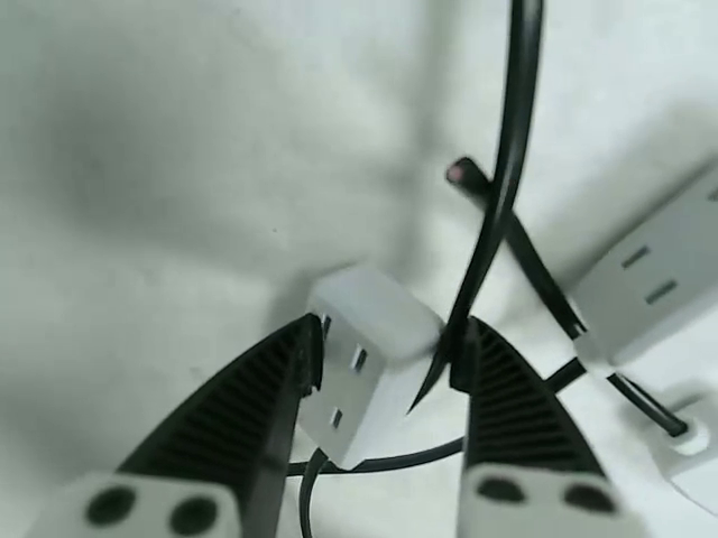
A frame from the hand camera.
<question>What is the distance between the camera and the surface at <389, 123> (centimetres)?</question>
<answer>roughly 9.0 centimetres</answer>
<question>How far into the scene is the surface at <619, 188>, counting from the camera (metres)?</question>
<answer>roughly 0.096 metres</answer>
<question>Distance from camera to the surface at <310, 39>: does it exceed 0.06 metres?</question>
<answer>yes</answer>
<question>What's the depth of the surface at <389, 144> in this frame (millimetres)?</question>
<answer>roughly 93 millimetres</answer>
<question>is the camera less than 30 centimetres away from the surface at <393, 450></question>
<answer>yes</answer>
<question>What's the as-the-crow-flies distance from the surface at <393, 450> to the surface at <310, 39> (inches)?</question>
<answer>roughly 5.2 inches</answer>
